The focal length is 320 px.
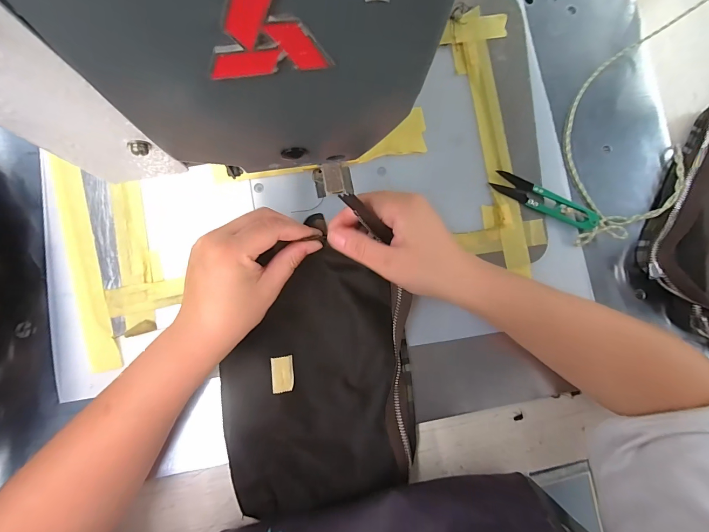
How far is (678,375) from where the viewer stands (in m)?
0.242

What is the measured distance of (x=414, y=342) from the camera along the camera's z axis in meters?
0.297

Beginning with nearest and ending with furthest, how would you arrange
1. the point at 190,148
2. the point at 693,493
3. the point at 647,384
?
the point at 190,148 < the point at 693,493 < the point at 647,384

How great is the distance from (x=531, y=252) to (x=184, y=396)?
1.051 ft

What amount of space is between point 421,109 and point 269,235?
20.1 centimetres

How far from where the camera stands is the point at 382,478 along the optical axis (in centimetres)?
27.6

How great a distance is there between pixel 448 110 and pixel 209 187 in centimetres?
24.0

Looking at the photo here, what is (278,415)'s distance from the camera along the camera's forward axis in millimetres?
277

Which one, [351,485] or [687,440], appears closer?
[687,440]

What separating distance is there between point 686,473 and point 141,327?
40.0 centimetres

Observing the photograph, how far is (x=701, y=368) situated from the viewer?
241 mm

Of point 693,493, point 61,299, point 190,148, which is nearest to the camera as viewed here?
point 190,148

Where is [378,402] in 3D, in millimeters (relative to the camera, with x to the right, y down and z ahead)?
(21, 121, 286)

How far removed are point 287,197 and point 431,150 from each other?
0.475 ft

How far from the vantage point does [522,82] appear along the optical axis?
12.83 inches

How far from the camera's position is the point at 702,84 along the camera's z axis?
366mm

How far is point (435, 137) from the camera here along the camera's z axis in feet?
1.035

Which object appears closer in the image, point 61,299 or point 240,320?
point 240,320

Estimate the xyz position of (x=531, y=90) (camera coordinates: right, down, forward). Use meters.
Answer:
(0.176, -0.175, 0.323)

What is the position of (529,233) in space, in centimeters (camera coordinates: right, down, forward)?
(16.9, -3.1, 31.2)

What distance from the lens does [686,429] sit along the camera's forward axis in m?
0.224

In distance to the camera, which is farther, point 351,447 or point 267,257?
point 351,447

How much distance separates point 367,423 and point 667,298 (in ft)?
1.066
